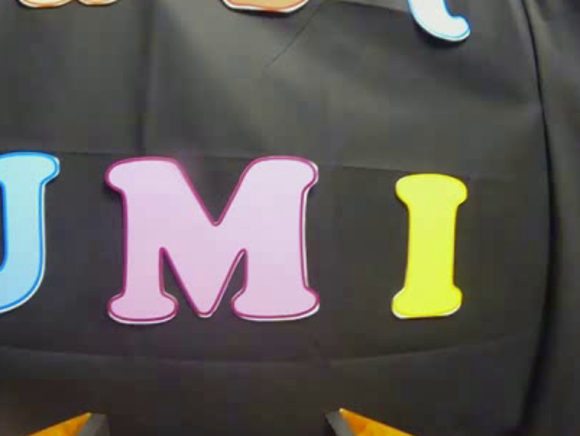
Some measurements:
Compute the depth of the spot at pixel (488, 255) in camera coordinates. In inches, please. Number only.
36.5
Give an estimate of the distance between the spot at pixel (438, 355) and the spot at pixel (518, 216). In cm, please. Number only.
38.2
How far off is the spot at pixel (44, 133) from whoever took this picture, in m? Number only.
0.719
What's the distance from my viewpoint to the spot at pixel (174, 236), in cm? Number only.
76.3
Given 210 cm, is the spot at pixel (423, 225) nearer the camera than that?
Yes
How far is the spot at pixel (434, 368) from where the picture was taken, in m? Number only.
0.873
